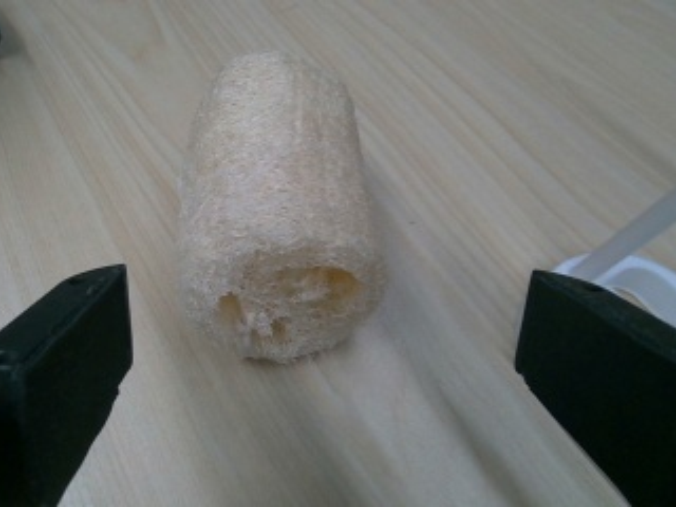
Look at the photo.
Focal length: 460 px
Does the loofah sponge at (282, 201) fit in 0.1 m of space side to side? Yes.
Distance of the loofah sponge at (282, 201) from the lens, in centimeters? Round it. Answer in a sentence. The estimated depth of the loofah sponge at (282, 201) from the camera is 12 cm.
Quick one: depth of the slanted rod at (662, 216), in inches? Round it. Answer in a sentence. The slanted rod at (662, 216) sits 5 in from the camera.
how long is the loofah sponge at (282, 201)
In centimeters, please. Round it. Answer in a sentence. The true length of the loofah sponge at (282, 201), not its pixel size, is 10 cm.
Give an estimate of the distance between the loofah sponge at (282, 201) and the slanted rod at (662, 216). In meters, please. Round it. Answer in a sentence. The direct distance between the loofah sponge at (282, 201) and the slanted rod at (662, 216) works out to 0.10 m.
